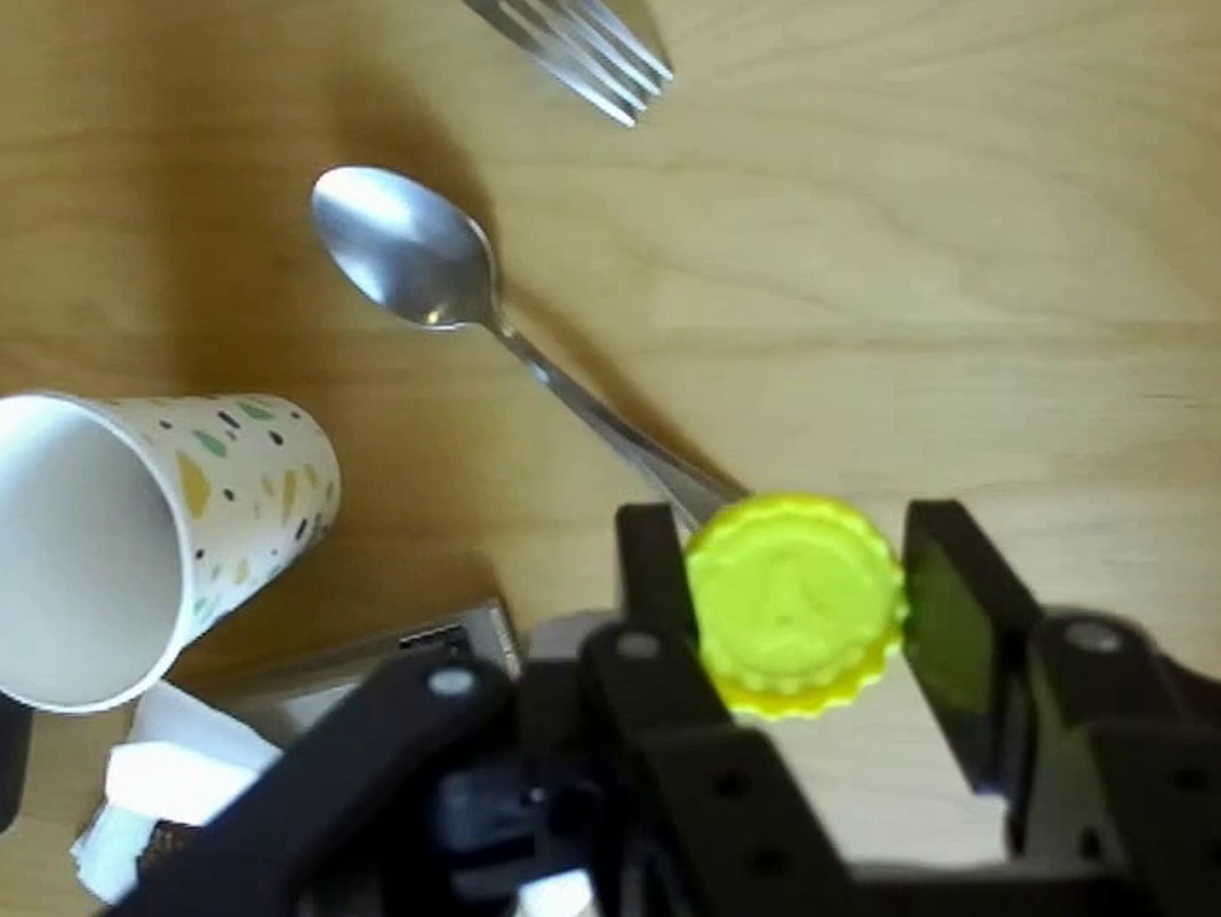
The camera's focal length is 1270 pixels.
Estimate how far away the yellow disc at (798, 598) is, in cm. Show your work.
Actual size: about 2.8 cm
Endpoints: (781, 496), (818, 711)
Size in the image = sqrt((818 - 781)^2 + (711 - 496)^2) = 218 px
Distance = focal length * actual size / size in the image = 1270 * 2.8 / 218 = 16.3 cm
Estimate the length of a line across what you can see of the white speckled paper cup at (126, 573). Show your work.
Actual size: about 8.0 cm
Endpoints: (125, 702), (128, 401)
Size in the image = sqrt((128 - 125)^2 + (702 - 401)^2) = 301 px
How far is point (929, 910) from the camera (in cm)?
9.2
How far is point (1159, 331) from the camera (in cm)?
34.9
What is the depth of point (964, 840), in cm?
38.9
